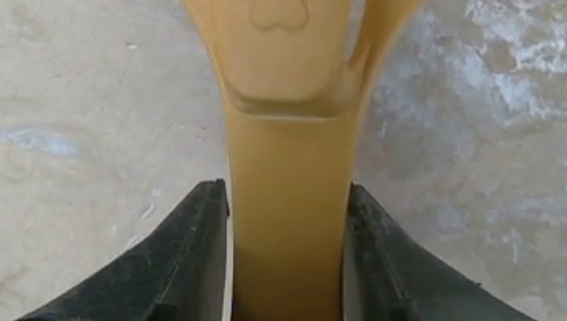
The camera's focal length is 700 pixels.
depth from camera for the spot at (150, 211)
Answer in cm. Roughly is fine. Approx. 19 cm
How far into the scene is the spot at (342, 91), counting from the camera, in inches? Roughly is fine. Approx. 4 in
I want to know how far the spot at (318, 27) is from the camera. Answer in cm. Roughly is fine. Approx. 9 cm
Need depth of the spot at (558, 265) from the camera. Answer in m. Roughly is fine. Approx. 0.19 m
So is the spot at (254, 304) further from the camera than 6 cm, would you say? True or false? True
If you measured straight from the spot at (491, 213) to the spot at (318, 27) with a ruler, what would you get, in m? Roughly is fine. Approx. 0.11 m
